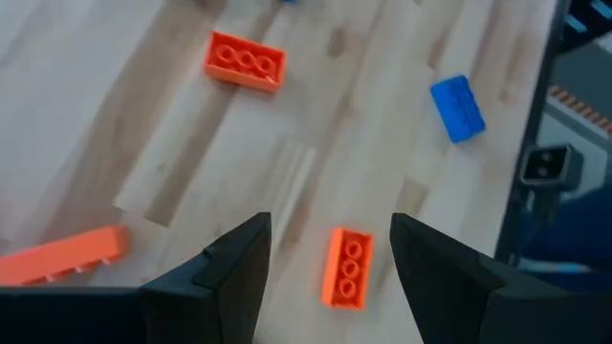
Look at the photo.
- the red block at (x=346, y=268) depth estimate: 272 millimeters.
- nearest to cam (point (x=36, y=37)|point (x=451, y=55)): Point (x=36, y=37).
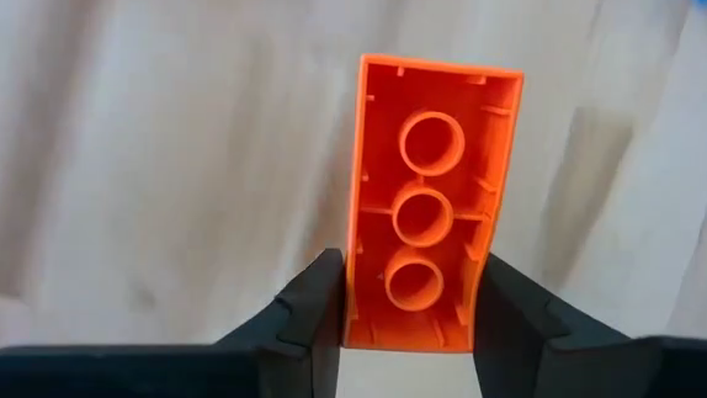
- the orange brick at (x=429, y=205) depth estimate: 89 millimeters.
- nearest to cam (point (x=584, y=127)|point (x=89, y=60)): Point (x=89, y=60).
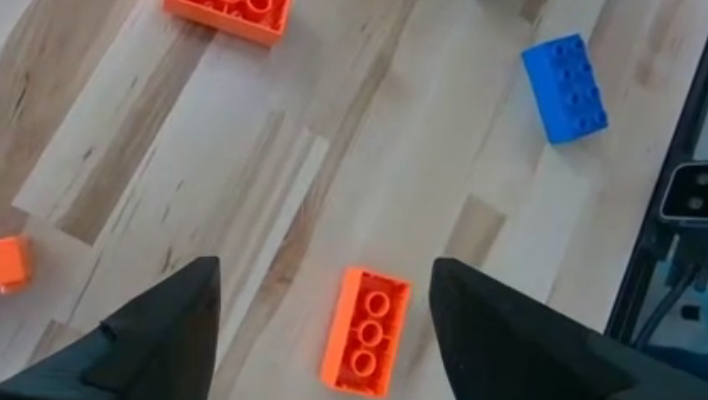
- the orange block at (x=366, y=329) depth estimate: 308 millimeters.
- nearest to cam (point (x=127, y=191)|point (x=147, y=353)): Point (x=147, y=353).
